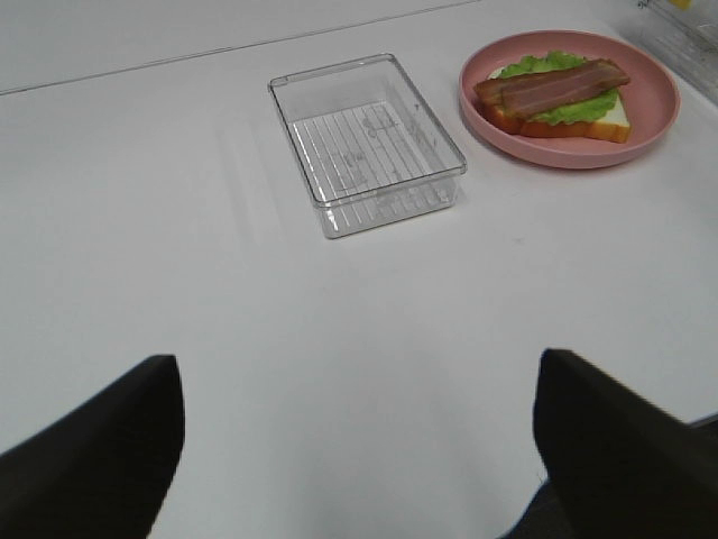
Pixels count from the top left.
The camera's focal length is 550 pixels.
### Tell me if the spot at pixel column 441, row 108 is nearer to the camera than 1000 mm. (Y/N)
Y

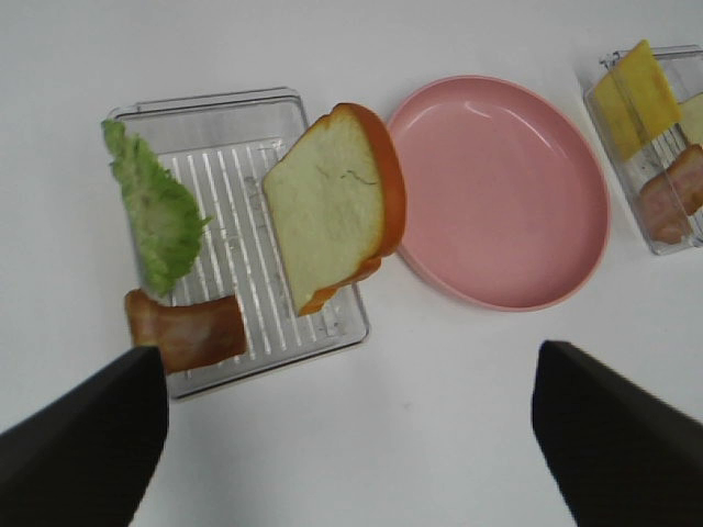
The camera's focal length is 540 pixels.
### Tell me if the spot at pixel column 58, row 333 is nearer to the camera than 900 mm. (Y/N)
Y

